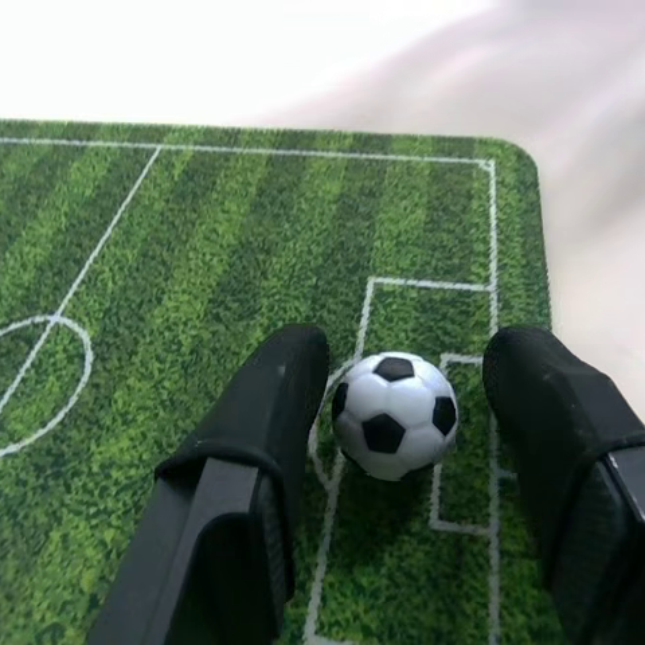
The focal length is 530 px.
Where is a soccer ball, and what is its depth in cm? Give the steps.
Pixel: (394, 410)
Edges: (338, 439), (450, 388)
Apparent span = sqrt((450 - 338)^2 + (439 - 388)^2) = 123 px
Actual span ≈ 2.3 cm
Distance = focal length * actual span / apparent span = 530 * 2.3 / 123 = 9.9 cm
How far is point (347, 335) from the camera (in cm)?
12.0
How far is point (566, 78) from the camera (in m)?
0.187
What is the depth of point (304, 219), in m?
0.146
